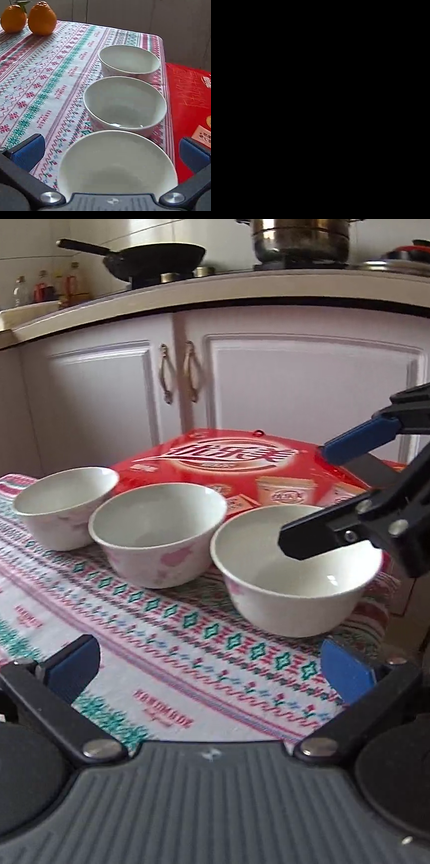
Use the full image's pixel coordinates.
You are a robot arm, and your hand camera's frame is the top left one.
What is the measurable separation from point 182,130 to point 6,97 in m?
0.30

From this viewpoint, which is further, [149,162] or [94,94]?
[94,94]

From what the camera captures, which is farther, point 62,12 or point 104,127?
point 62,12

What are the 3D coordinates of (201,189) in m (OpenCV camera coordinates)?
(0.033, 0.030, 0.064)

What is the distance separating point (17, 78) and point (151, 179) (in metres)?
0.31

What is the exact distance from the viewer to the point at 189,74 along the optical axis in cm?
46.6

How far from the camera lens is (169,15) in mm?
1076

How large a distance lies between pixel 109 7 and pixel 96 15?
9.1 centimetres

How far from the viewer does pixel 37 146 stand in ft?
0.42

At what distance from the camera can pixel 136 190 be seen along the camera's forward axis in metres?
0.22

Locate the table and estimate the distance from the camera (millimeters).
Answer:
(64,53), 469 millimeters

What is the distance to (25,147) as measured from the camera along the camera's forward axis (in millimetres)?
114

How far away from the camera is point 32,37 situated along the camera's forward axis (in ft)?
1.73

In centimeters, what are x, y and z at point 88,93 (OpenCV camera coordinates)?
(-2.3, -1.6, 28.3)

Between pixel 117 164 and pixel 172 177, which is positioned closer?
pixel 172 177

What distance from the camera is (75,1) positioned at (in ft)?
3.58

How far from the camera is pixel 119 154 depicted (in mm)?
229

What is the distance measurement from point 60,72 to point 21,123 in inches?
6.01
